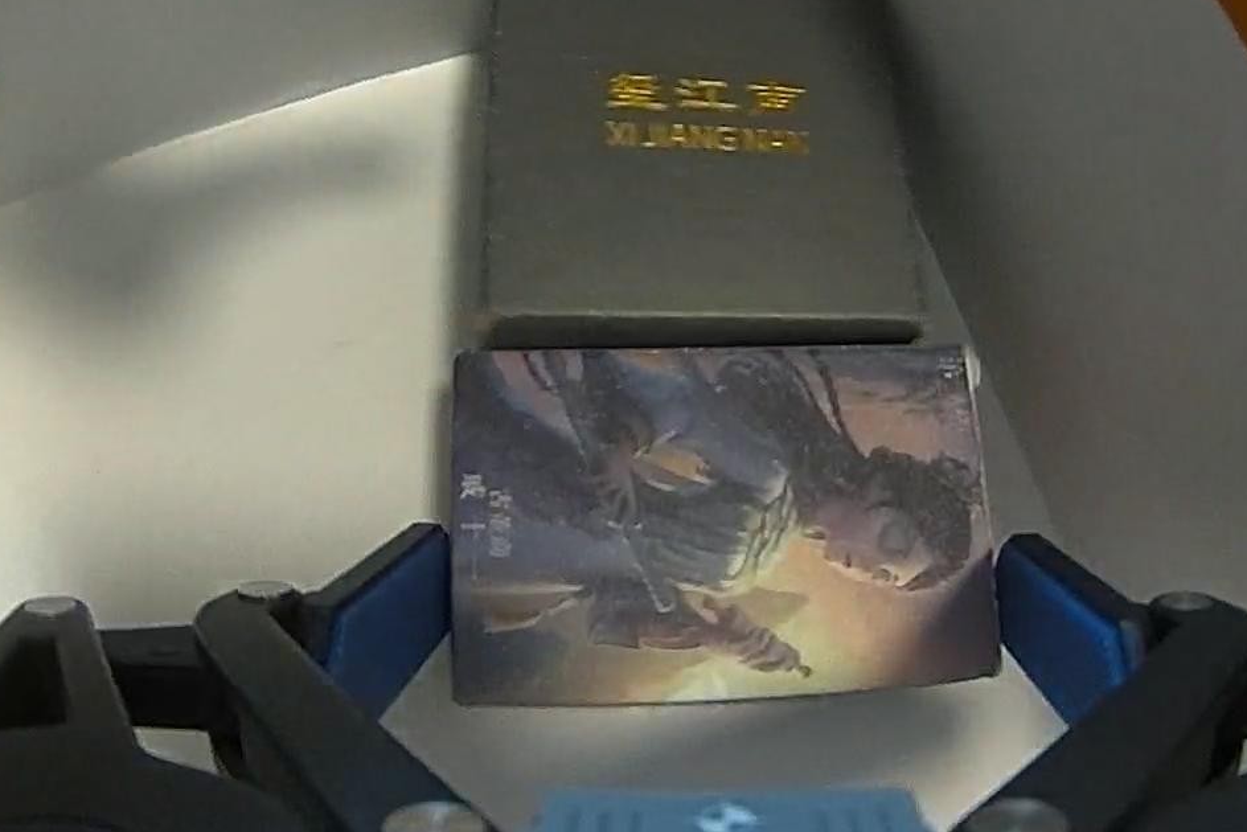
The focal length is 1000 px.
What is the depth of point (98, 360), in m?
0.161
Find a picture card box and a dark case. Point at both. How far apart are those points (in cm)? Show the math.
Picture card box: at (668, 523), depth ~ 13.1 cm
Dark case: at (690, 146), depth ~ 16.4 cm
Offset across the image ~ 5.6 cm
Depth offset = 16.4 - 13.1 = 3.3 cm
Straight-line distance = sqrt(offset across the image**2 + depth offset**2) = sqrt(5.6**2 + 3.3**2) = 6.5 cm
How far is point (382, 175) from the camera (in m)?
0.185
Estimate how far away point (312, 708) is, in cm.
6.8
